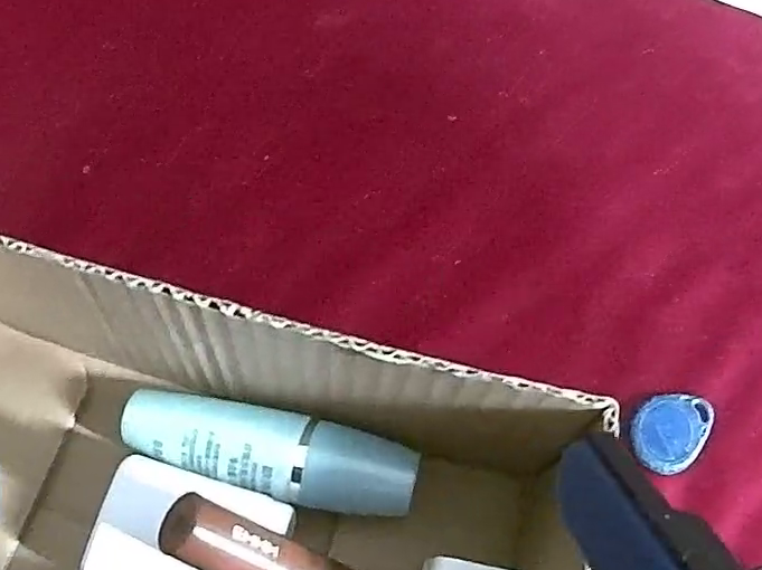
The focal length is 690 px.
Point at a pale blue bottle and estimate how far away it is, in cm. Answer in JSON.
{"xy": [263, 450], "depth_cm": 18.1}
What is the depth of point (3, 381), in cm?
22.1
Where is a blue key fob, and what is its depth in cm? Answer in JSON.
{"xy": [671, 434], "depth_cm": 19.3}
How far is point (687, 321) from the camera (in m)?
0.216
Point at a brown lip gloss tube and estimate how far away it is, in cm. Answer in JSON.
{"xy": [285, 557], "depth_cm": 14.9}
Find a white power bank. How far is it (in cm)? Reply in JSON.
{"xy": [140, 557], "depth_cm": 16.6}
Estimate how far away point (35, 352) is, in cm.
22.6
